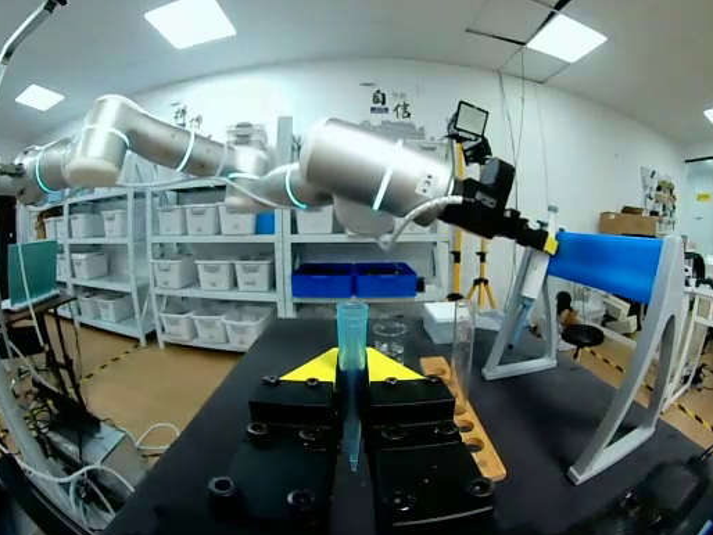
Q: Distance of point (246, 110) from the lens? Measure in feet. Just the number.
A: 7.5
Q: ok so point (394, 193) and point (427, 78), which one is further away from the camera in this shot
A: point (427, 78)
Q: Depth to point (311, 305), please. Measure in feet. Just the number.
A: 7.5
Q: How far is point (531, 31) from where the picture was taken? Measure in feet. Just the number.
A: 4.7
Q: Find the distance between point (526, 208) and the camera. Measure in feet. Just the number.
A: 8.1
